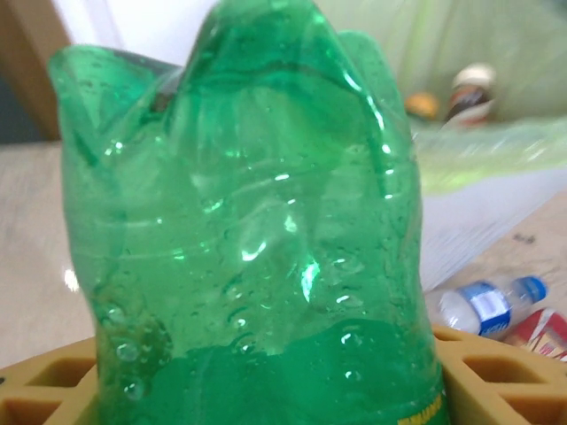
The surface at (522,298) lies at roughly 14.9 in from the camera.
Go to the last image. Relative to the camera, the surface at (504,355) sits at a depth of 2.6 in.
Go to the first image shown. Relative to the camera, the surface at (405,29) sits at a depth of 14.0 in.
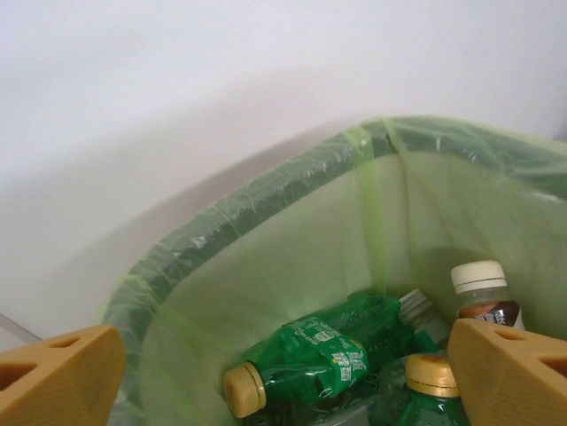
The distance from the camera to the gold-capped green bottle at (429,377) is 7.6 in.
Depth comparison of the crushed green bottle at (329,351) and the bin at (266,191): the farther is the crushed green bottle.
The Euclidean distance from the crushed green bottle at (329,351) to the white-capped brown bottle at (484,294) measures 4.3 in.
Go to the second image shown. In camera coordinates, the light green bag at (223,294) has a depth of 8.5 in.
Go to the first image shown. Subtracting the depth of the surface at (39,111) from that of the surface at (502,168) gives -40.9 in.
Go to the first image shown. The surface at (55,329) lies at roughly 15.1 in from the camera.
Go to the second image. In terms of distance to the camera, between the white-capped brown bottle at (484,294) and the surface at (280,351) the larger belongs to the surface at (280,351).
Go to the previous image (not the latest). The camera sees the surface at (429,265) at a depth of 12.3 in.
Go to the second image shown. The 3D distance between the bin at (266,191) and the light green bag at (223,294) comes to 2.8 in.
